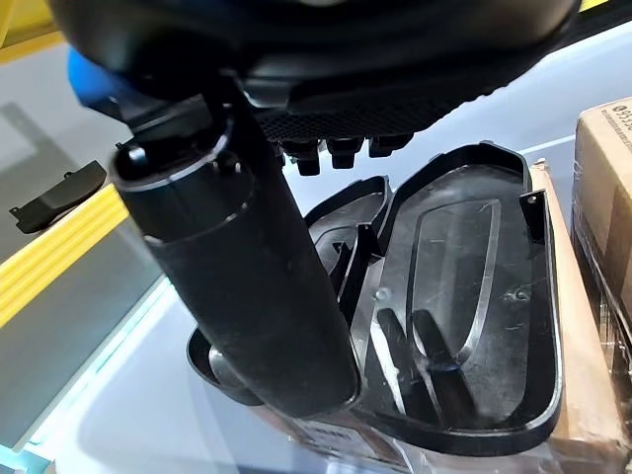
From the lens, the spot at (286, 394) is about 83 millimetres away.
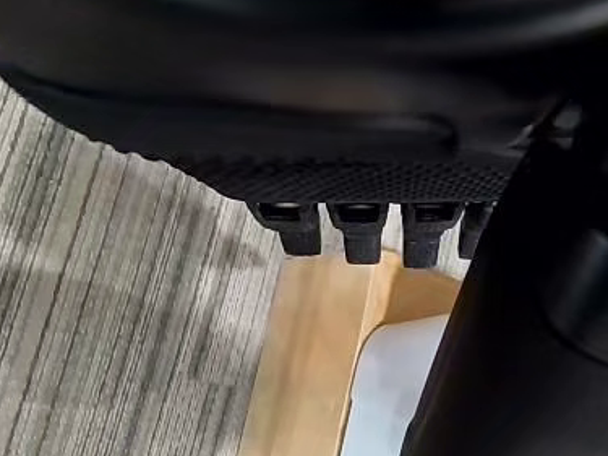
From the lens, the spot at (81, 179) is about 511 millimetres away.
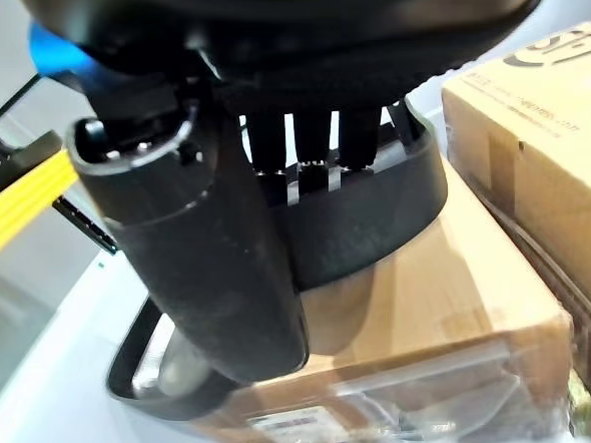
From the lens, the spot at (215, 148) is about 58 millimetres away.
